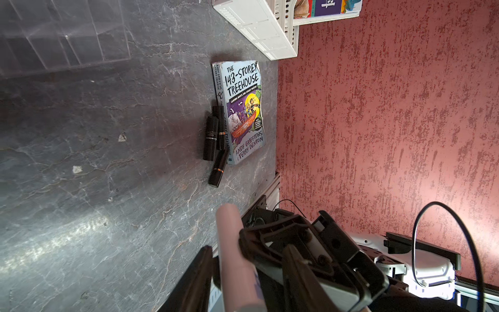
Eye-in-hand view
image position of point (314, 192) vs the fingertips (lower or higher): higher
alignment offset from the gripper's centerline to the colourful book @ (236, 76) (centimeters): left by 2, up by 6
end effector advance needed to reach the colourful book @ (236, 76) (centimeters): 32
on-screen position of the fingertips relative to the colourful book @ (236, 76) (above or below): below
